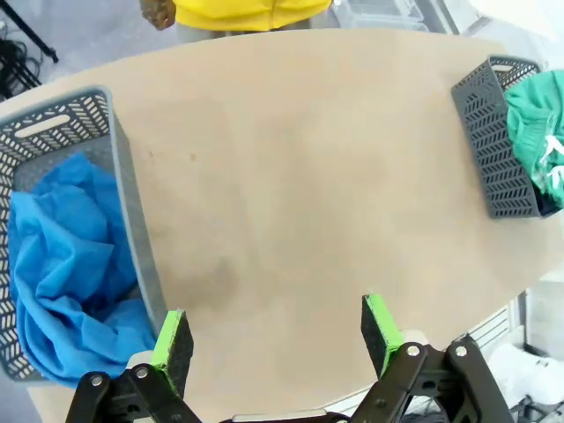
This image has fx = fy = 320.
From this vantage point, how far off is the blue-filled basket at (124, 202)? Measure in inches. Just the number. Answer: 11.2
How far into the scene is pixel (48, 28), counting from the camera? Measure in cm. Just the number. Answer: 117.4
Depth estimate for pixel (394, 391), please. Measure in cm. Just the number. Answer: 7.6
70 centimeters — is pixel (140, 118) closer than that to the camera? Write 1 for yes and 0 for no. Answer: 1
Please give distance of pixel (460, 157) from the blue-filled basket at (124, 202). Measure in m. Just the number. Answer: 0.557
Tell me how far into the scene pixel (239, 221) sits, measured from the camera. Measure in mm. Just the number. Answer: 432
